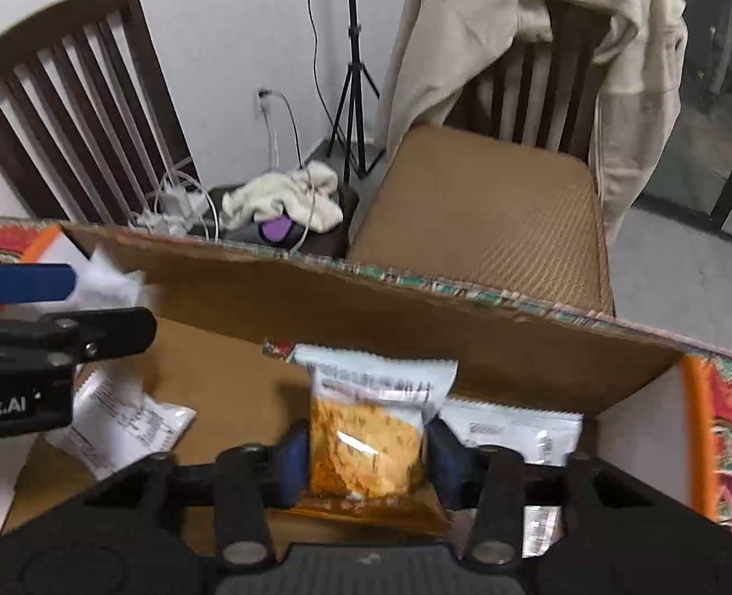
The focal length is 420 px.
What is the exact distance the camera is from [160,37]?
697mm

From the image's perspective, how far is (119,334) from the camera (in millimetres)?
128

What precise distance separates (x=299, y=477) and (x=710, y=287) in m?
1.68

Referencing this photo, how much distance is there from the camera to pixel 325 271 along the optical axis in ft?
0.53

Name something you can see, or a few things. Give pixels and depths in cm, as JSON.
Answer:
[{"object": "open cardboard box", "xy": [370, 306], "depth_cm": 16.6}]

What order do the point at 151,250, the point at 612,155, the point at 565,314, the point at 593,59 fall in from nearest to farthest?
the point at 565,314, the point at 151,250, the point at 593,59, the point at 612,155

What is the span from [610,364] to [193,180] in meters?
0.90

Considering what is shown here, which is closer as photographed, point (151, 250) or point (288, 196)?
point (151, 250)

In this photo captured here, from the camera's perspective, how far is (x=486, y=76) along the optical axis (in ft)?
2.33

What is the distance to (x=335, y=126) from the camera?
4.970 ft

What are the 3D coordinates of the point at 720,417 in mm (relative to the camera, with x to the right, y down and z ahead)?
(204, 64, 170)

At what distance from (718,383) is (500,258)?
0.41 metres

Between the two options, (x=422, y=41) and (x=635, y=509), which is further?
(x=422, y=41)

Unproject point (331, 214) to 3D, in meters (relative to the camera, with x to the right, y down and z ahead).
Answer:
(-0.062, -0.148, 0.744)

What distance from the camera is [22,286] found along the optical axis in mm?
145

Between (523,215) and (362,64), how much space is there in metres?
0.94

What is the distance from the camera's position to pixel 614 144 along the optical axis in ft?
2.19

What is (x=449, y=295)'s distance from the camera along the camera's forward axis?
5.94 inches
